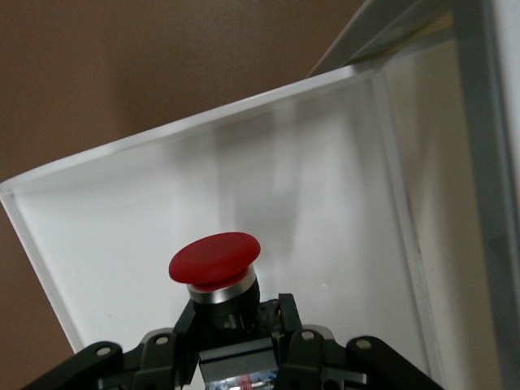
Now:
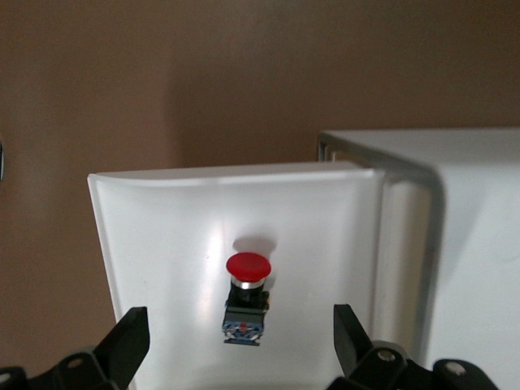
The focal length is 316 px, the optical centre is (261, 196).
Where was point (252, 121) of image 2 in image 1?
[218, 105]
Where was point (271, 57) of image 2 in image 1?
[222, 26]
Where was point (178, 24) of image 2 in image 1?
[109, 16]
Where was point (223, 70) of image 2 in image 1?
[171, 55]
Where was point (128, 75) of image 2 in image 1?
[69, 86]
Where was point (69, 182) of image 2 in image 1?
hidden
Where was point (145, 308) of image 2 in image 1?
on the gripper
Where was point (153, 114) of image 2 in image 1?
[106, 123]
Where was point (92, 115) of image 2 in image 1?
[40, 142]
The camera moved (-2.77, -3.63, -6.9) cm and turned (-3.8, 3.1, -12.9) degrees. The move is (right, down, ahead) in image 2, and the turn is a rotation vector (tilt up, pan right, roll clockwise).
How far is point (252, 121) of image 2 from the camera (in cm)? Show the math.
Same point in image 1: (218, 105)
Lens distortion: small
With the camera's turn undone = (218, 105) rotated by (3.8, -3.1, 12.9) degrees = (224, 72)
Shift in y = 72 - 121 = -49 px
Pixels from centre = 72 - 196 = -124 px
Depth = (focal length * move down - pixels from centre * move ahead) / shift = (316 * (-3.63) - (-124) * (-6.9)) / (-49) = (-1147.08 - 855.6) / (-49) = -2002.68 / (-49) = 40.9 cm
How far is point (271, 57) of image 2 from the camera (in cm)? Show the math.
Same point in image 1: (222, 26)
Lens distortion: small
With the camera's turn undone = (222, 26) rotated by (3.8, -3.1, 12.9) degrees = (246, -10)
Shift in y = -10 - 57 = -67 px
Pixels from centre = -10 - 196 = -206 px
Depth = (focal length * move down - pixels from centre * move ahead) / shift = (316 * (-3.63) - (-206) * (-6.9)) / (-67) = (-1147.08 - 1421.4) / (-67) = -2568.48 / (-67) = 38.3 cm
